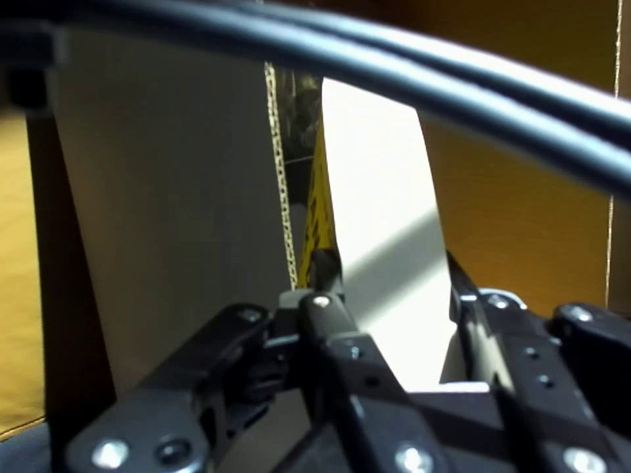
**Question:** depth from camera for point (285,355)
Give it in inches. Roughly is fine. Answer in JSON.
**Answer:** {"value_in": 5}

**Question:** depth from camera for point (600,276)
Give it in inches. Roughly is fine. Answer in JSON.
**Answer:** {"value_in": 16}

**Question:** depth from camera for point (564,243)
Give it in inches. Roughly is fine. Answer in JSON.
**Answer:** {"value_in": 17}

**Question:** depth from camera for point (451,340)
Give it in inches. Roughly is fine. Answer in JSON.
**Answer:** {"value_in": 6}

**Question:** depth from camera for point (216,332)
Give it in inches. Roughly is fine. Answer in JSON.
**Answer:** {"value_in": 4}

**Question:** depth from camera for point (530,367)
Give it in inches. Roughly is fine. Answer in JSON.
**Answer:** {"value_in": 4}

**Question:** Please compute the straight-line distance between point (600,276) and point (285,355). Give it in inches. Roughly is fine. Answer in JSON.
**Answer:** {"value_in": 15}

